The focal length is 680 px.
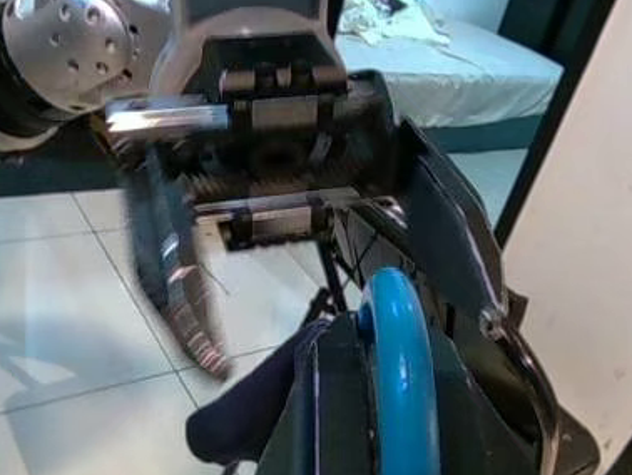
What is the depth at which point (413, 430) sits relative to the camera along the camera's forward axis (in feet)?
0.225

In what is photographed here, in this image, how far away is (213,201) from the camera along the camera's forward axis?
0.587 ft

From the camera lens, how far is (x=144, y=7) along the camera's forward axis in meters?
0.283

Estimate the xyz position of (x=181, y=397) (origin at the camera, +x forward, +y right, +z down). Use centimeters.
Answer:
(131.8, -26.6, 31.8)

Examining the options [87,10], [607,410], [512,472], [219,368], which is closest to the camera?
[512,472]

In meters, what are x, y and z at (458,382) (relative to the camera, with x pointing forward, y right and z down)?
(0.085, 0.018, 0.019)

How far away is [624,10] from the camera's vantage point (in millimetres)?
891

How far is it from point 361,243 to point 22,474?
732 mm

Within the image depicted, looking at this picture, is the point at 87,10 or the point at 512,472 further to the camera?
the point at 87,10

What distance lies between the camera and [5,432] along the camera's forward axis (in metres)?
1.165

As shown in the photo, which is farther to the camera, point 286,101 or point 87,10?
point 87,10

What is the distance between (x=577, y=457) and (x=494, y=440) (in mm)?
964

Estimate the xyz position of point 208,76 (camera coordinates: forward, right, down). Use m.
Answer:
(0.184, -0.029, -0.044)

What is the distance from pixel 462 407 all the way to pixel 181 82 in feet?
0.464

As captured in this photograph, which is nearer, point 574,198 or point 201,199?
point 201,199

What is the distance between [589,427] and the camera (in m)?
0.982

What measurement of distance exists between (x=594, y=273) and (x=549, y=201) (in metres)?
0.128

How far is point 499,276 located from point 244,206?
7.0 centimetres

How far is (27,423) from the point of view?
3.892 ft

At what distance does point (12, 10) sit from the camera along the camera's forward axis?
29.7cm

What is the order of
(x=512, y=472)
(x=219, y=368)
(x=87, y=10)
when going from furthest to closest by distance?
1. (x=87, y=10)
2. (x=219, y=368)
3. (x=512, y=472)

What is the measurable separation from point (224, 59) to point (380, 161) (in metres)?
0.052

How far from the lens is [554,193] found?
100.9 cm
